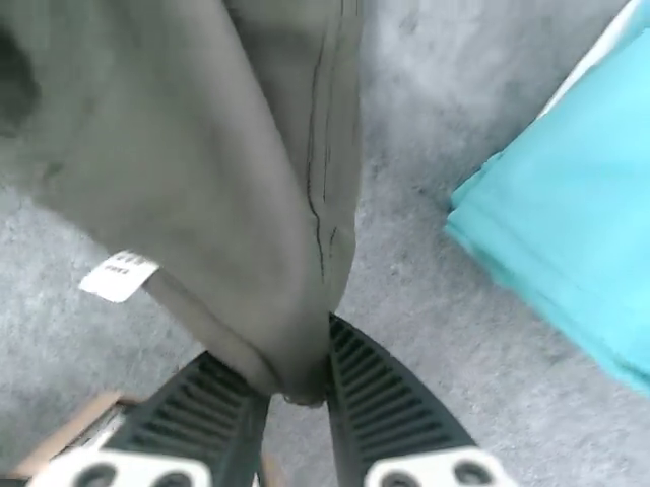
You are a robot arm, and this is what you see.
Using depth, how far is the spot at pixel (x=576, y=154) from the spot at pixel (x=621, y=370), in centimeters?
10.0 centimeters.
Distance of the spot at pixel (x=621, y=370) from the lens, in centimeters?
20.5 centimeters.
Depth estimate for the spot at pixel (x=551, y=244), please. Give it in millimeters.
193 millimeters.
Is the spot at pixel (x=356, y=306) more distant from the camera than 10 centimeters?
Yes.
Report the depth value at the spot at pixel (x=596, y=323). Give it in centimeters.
20.1 centimeters.
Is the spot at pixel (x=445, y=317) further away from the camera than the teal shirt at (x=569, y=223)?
Yes.
